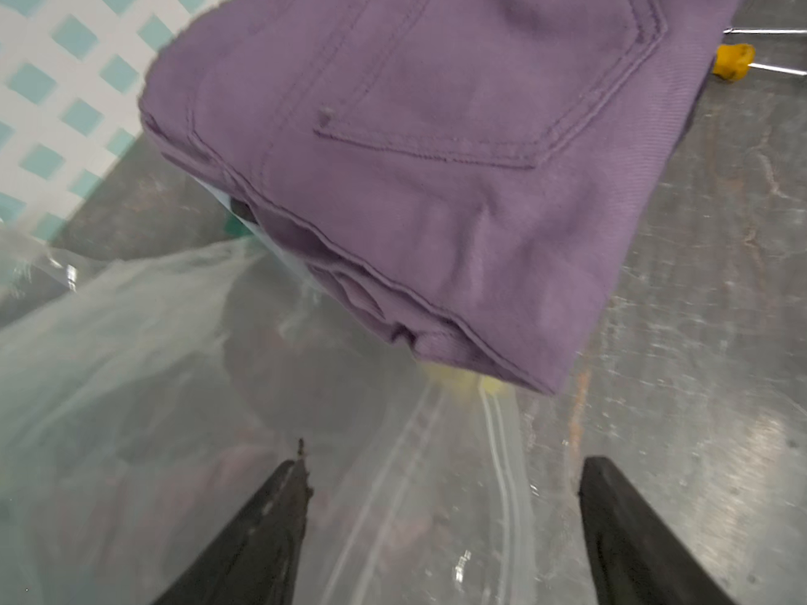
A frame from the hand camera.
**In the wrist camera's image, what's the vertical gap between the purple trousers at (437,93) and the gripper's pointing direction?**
Up by 2.5 inches.

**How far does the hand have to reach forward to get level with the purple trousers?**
About 5.6 inches.

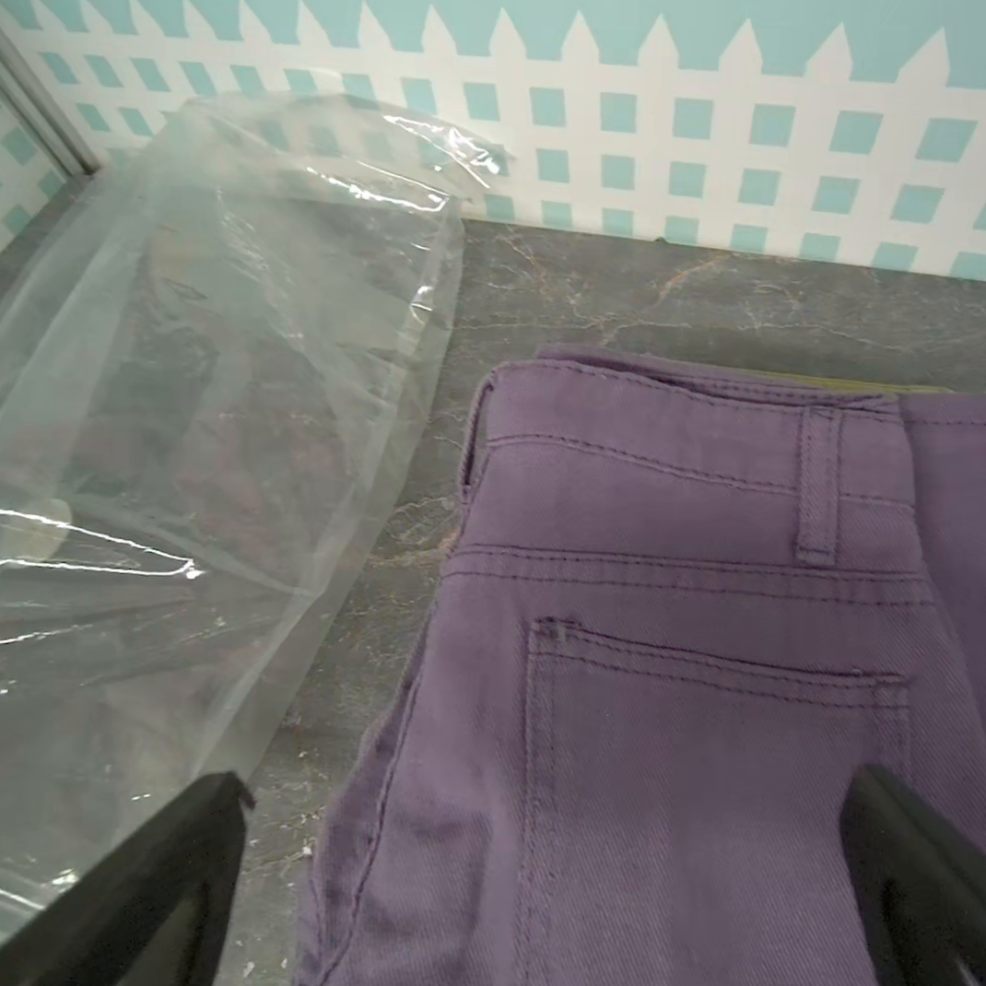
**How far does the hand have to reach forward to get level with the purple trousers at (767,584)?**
About 4.7 inches.

